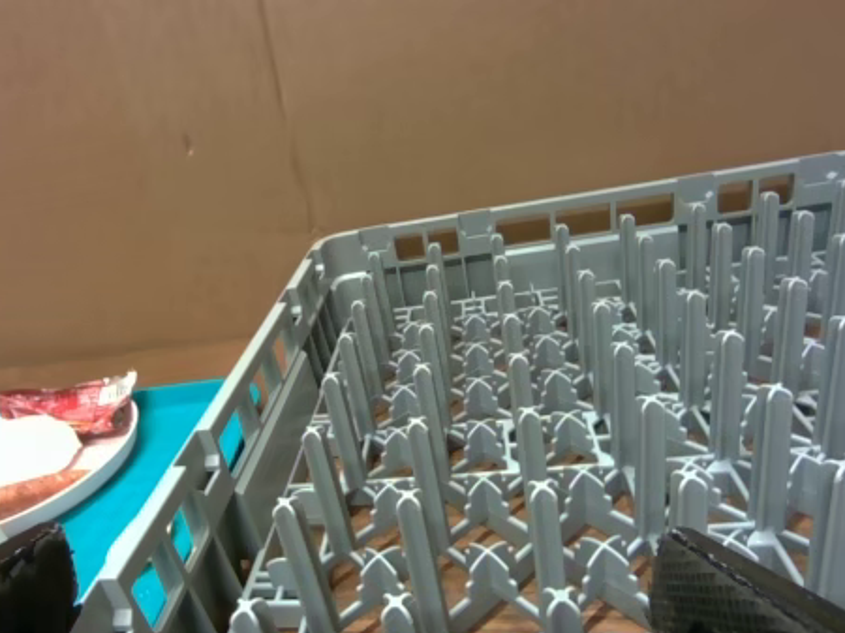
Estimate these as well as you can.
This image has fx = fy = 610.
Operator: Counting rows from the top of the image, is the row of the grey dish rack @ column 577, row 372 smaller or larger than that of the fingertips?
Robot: The row number is smaller for the grey dish rack @ column 577, row 372.
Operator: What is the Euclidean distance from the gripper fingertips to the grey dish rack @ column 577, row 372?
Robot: 15.4 inches from the fingertips.
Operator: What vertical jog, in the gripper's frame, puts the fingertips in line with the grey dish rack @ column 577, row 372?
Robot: Move the gripper 5.6 inches down.
